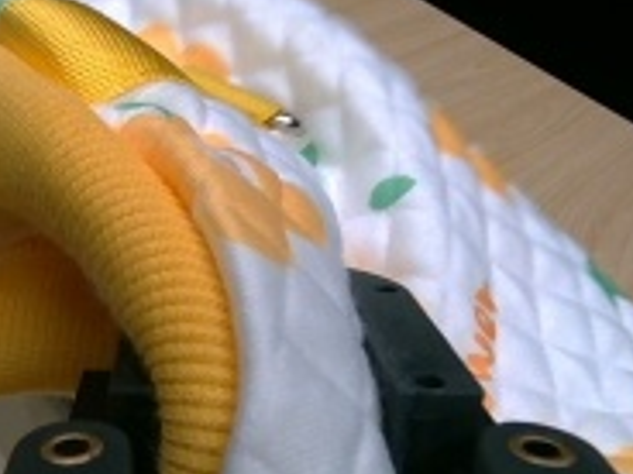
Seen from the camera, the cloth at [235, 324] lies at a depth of 3.0 in.
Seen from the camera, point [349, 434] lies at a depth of 2.9 in.
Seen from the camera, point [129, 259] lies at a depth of 3.1 in.
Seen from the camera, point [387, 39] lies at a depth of 23.3 in.
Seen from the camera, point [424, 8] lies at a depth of 25.2 in.
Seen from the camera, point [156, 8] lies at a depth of 6.3 in.
